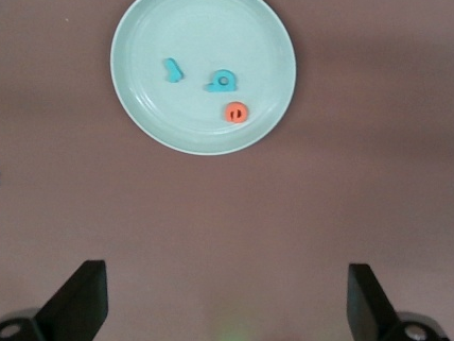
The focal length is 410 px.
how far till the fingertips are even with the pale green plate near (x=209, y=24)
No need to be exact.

30 centimetres.

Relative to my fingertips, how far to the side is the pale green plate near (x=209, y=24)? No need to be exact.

4 centimetres to the left.

